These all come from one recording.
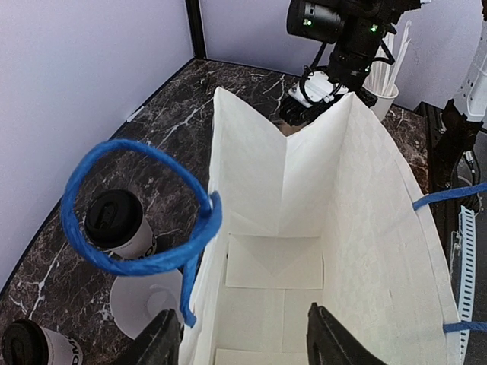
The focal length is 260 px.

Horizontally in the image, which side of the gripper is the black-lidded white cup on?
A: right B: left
B: left
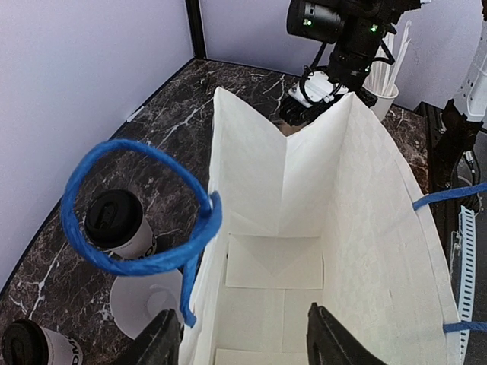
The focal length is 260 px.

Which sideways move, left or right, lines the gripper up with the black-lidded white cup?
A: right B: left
B: left
